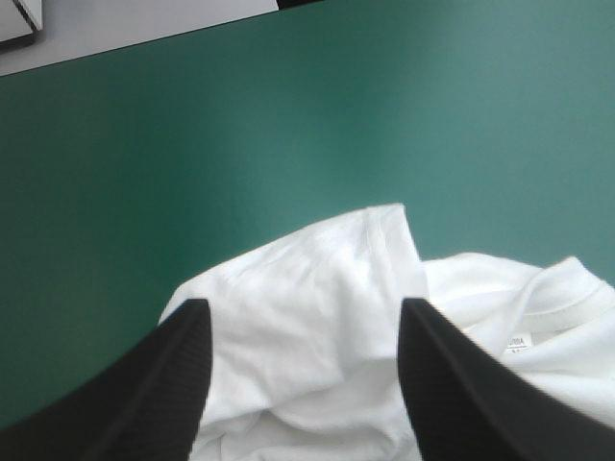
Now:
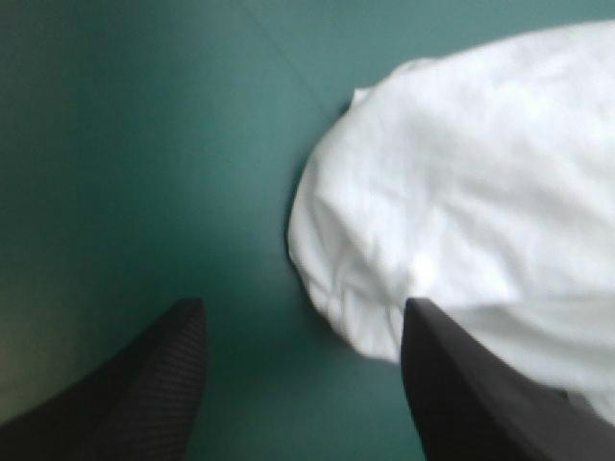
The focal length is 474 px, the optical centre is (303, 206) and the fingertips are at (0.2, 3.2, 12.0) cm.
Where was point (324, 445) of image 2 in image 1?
out of view
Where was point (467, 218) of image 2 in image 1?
[231, 358]
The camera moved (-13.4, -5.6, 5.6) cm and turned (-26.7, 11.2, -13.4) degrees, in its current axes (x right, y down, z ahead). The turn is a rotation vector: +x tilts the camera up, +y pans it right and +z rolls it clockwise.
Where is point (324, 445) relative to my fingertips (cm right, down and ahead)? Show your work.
Match in image 1: out of view, so can't triangulate
Estimated depth: about 16.8 cm
Right of the camera = (x - centre x) * depth / focal length = (324 - 303) * 16.8 / 474 = 0.7 cm
Down from the camera = (y - centre y) * depth / focal length = (445 - 206) * 16.8 / 474 = 8.5 cm
Offset = (right, down, depth) - fingertips = (0.7, 8.5, 16.8) - (0.2, 3.2, 12.0) = (0.5, 5.3, 4.8) cm
Between the fingers? no
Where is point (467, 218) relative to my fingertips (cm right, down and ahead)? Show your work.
Match in image 1: (231, 358)
Lens distortion: small
With the camera's turn undone = (231, 358) rotated by (26.7, -11.2, 13.4) degrees = (126, 102)
Disparity in x = 126 - 467 = -341 px
Pixels from centre = 126 - 303 = -177 px
Depth = (focal length * move right - pixels from centre * move ahead) / disparity = (474 * (-13.4) - (-177) * 5.6) / (-341) = (-6351.6 - (-991.2)) / (-341) = -5360.4 / (-341) = 15.7 cm
Right of the camera = (x - centre x) * depth / focal length = (467 - 303) * 15.7 / 474 = 5.4 cm
Down from the camera = (y - centre y) * depth / focal length = (218 - 206) * 15.7 / 474 = 0.4 cm
Offset = (right, down, depth) - fingertips = (5.4, 0.4, 15.7) - (0.2, 3.2, 12.0) = (5.2, -2.8, 3.7) cm
Between the fingers? no
